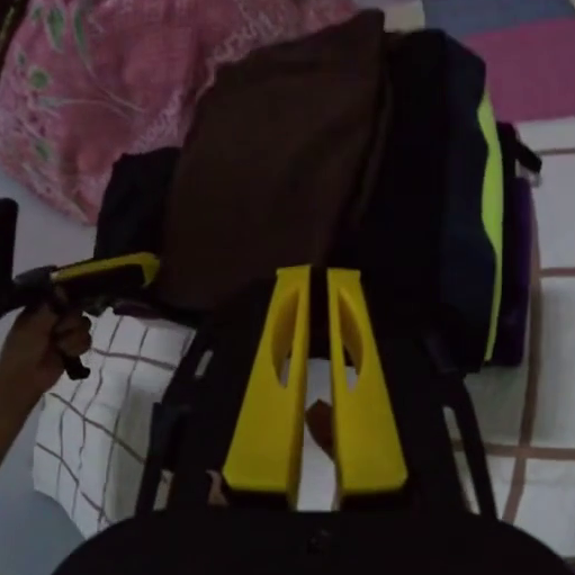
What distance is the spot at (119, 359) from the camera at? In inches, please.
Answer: around 43 inches
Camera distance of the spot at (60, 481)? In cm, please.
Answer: around 108 centimeters
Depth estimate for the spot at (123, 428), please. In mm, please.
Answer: around 897 millimeters
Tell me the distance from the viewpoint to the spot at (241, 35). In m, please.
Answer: around 0.74 meters
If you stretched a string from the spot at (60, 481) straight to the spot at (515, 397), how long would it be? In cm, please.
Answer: around 173 centimeters
